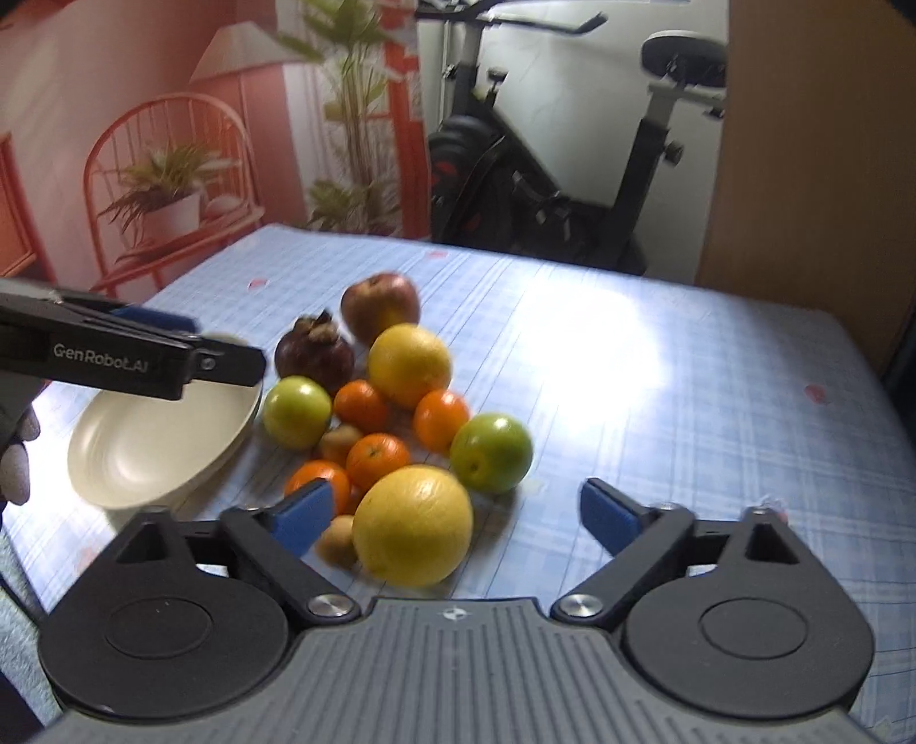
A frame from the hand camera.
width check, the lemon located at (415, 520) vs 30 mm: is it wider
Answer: yes
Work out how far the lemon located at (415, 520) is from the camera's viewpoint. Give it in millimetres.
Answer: approximately 177 mm
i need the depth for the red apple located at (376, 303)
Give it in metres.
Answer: approximately 0.318 m
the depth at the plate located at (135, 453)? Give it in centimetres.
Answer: approximately 27.2 cm
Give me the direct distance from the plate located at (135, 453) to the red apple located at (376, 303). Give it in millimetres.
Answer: approximately 235 mm
